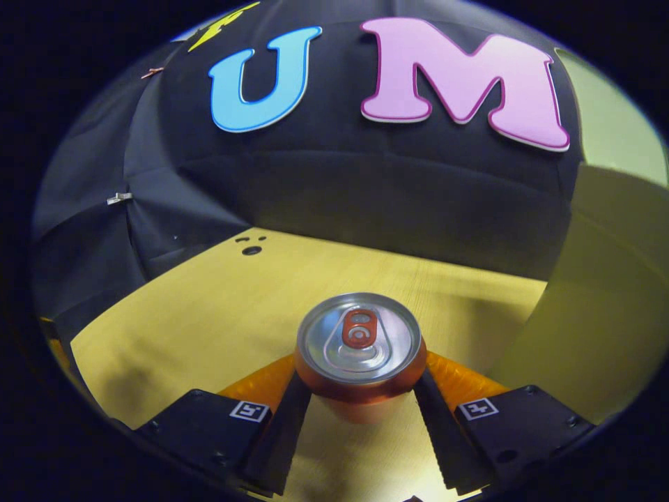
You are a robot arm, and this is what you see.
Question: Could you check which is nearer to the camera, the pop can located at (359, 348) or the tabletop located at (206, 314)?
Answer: the pop can

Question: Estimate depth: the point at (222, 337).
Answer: 11.8 inches

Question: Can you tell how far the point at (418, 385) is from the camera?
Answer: 3.5 inches

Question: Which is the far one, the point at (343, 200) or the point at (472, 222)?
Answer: the point at (343, 200)

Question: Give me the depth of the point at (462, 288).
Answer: 15.1 inches

